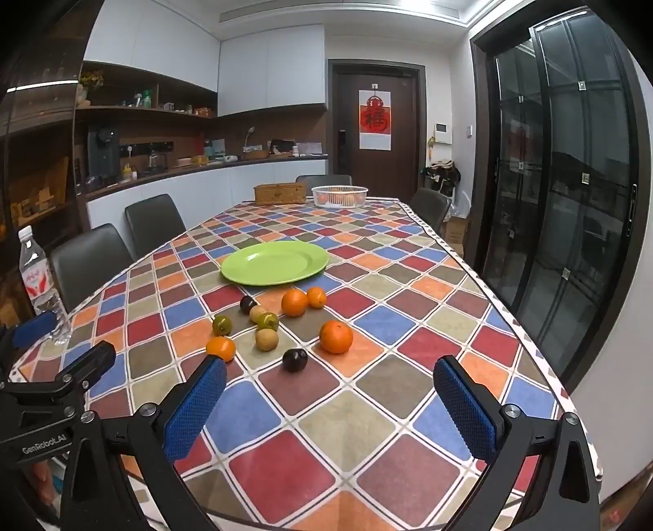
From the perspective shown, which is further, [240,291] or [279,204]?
[279,204]

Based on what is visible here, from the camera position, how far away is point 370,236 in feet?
2.261

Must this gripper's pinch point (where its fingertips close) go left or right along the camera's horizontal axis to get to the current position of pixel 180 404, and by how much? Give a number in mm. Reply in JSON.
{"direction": "left", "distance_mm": 52}

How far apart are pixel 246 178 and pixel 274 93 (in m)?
0.834

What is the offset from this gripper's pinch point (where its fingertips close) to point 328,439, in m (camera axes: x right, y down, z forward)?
(-0.003, 0.102, 0.061)

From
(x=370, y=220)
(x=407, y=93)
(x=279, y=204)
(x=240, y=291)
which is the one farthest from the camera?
(x=407, y=93)

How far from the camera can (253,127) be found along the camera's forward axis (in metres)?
2.081

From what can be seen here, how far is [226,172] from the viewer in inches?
76.35

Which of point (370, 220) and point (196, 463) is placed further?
point (370, 220)

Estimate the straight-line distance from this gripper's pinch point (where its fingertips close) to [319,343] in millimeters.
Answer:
181

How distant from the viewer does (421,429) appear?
19.3 cm

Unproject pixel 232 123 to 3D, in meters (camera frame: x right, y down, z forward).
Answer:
(-0.994, -1.611, 2.054)

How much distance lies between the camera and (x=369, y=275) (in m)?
0.477

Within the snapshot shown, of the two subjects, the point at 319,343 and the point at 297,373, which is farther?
the point at 319,343

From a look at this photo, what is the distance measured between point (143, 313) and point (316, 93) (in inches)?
84.24

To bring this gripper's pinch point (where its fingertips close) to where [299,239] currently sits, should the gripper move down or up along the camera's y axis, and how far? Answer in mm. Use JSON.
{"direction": "up", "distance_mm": 152}

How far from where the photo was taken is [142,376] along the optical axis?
23.2 centimetres

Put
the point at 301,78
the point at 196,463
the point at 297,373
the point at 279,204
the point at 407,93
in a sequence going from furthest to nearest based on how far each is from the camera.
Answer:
the point at 407,93, the point at 301,78, the point at 279,204, the point at 297,373, the point at 196,463

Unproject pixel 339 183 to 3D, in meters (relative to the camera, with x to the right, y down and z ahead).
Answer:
(0.058, -0.611, 1.492)

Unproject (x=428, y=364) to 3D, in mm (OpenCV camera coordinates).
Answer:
(115, 97, 269)

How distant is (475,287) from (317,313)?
302 millimetres

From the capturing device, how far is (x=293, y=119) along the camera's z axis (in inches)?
80.65

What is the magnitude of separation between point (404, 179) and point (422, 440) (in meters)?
2.670

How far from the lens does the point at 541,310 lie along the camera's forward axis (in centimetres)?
108.7

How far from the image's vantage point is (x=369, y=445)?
183mm

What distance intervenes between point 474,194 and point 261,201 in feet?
5.407

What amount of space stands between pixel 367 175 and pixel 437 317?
2.422 meters
